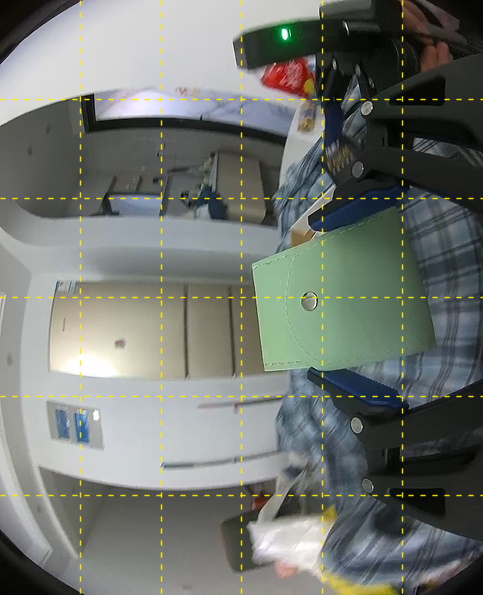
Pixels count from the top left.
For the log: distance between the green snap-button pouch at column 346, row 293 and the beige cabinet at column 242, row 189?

5.7 feet

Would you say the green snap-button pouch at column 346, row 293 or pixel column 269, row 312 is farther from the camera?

pixel column 269, row 312

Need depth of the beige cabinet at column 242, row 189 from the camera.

5.3 feet

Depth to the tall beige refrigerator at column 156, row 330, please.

3.6 feet

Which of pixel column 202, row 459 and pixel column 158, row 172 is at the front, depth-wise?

pixel column 202, row 459

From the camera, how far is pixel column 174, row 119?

4.9 feet

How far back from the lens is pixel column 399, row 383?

0.8 feet

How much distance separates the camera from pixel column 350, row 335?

0.3 feet

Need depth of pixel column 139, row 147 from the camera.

5.5 feet

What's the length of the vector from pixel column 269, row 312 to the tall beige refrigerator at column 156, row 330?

3.6 feet

